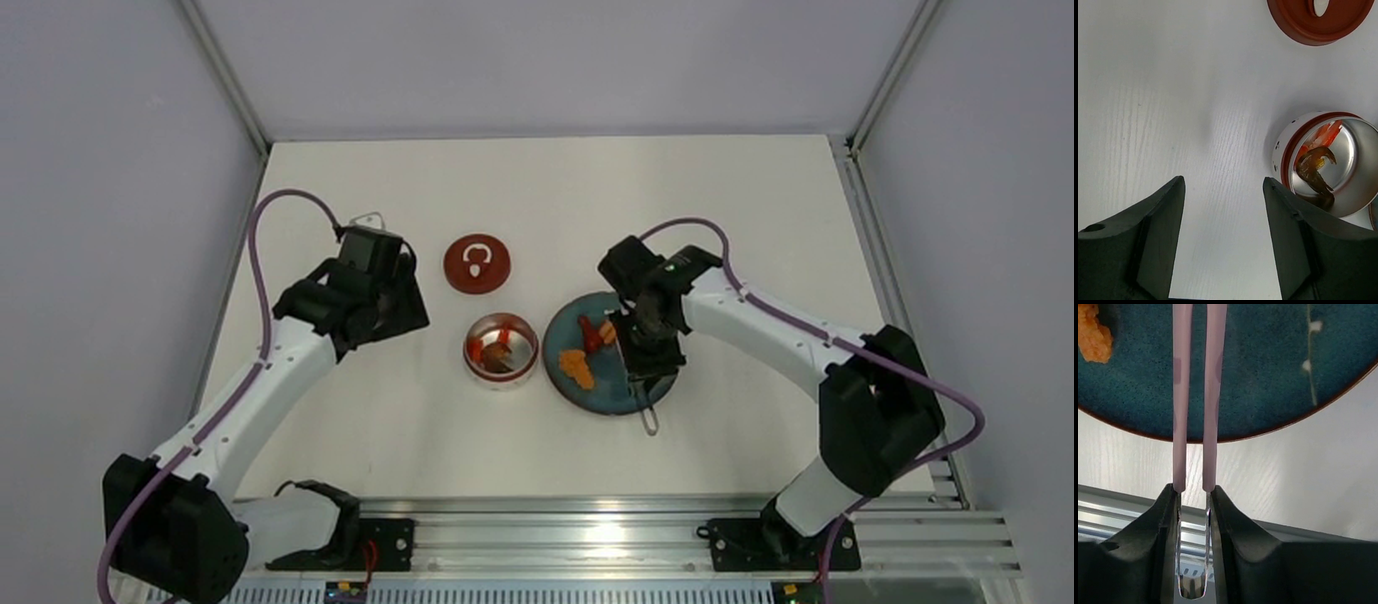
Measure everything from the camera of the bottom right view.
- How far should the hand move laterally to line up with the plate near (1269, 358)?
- Right: 4.2 cm
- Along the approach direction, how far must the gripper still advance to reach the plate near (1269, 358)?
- 6.3 cm
